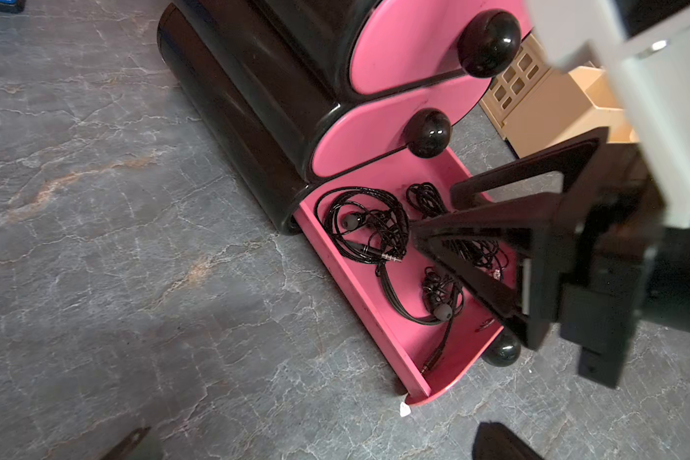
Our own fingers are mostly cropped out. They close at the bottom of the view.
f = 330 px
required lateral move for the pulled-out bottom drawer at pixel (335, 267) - right
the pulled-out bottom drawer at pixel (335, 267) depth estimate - 231mm
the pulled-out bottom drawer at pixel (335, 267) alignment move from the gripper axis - right 12mm, then down 25mm
